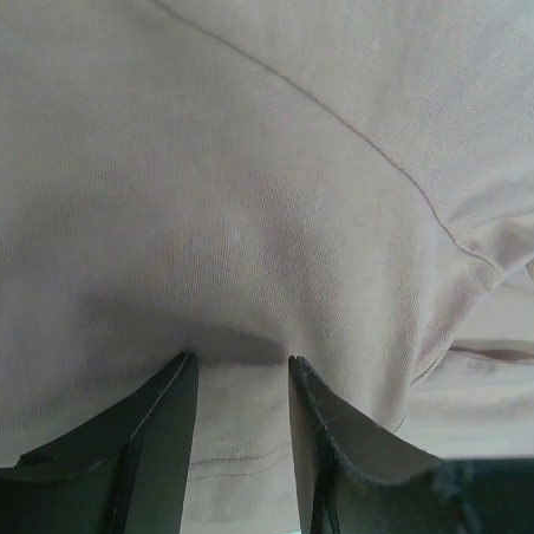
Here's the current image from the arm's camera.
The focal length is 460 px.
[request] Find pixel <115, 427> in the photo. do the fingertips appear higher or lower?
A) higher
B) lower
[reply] A
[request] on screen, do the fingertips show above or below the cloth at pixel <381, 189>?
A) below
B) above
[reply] A
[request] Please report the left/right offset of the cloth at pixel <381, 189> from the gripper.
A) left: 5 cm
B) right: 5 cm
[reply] B
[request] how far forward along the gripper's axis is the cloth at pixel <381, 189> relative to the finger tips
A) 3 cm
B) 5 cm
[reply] B
